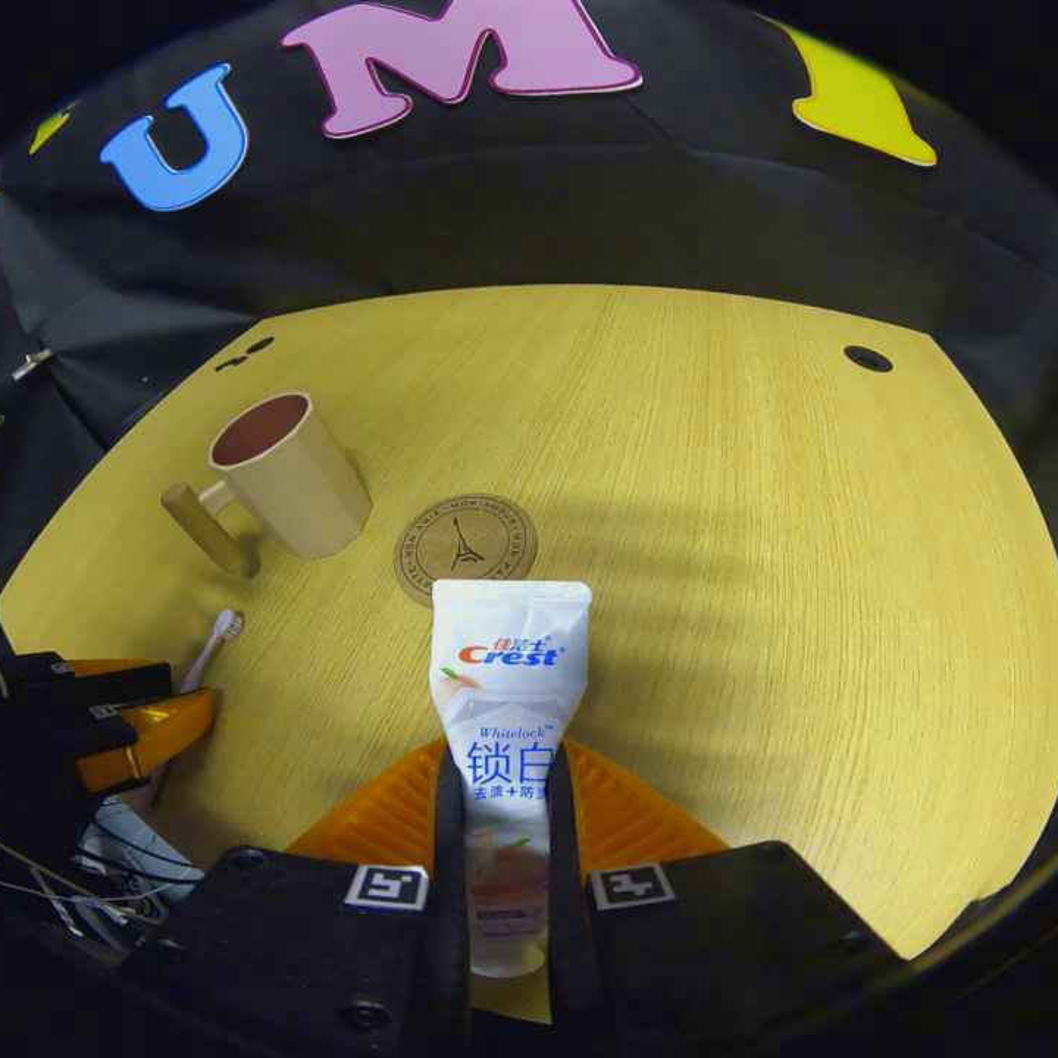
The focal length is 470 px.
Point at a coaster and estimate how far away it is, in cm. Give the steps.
Location: (469, 541)
Endpoints: (395, 565), (532, 524)
Size in the image = √((532 − 395)² + (565 − 524)²) = 143 px
Real size ≈ 8.8 cm
Distance from the camera = focal length × real size / size in the image = 470 × 8.8 / 143 = 28.9 cm
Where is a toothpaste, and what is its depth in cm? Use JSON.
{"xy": [507, 673], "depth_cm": 13.4}
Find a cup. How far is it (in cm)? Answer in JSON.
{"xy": [285, 472], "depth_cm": 24.6}
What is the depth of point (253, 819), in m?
0.19
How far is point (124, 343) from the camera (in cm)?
68.0
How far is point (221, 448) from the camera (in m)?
0.26
